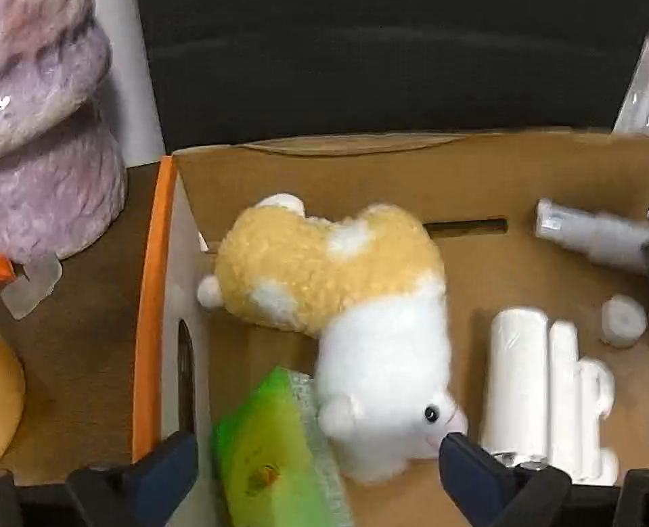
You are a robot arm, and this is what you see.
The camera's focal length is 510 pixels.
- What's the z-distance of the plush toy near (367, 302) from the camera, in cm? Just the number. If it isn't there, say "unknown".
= 19.7
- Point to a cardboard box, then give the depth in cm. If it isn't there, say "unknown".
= (162, 281), 18.1 cm
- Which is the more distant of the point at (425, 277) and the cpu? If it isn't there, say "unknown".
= unknown
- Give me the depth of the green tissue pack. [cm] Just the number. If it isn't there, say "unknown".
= 16.2
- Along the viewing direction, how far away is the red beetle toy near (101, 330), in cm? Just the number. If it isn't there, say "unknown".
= unknown
